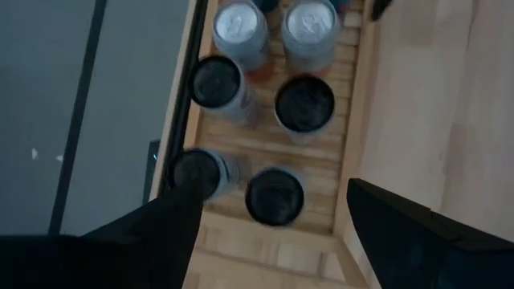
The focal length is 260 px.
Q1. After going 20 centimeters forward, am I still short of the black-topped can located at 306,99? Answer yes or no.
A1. no

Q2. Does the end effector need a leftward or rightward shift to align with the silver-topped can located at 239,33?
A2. left

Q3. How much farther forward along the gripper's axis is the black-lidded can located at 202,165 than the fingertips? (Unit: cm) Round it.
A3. 13 centimeters

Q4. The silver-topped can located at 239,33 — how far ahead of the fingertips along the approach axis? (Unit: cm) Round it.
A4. 22 centimeters

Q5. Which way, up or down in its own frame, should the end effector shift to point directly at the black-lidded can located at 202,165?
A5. down

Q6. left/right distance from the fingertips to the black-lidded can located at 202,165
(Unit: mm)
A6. 64 millimeters left

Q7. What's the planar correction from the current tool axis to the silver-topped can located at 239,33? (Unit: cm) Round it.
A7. 3 centimeters left / 8 centimeters up

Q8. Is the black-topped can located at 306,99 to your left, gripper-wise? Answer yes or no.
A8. no

